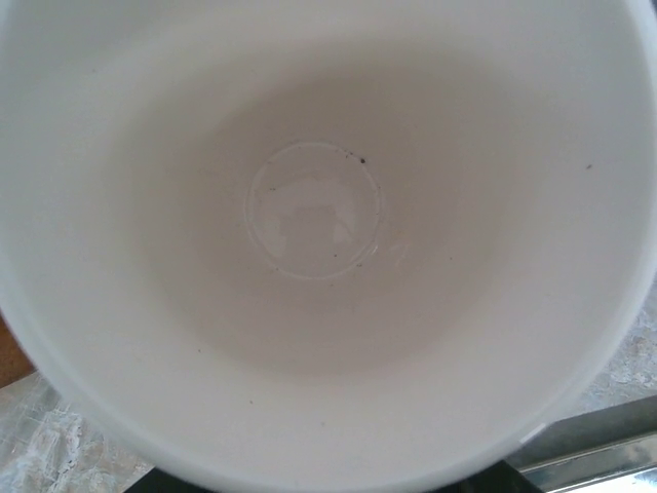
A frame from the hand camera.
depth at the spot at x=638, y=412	15.9 centimetres.
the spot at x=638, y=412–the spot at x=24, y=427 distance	23.7 centimetres.
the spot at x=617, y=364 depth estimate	15.9 centimetres.
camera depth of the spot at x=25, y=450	14.8 centimetres.
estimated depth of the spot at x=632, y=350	16.0 centimetres.
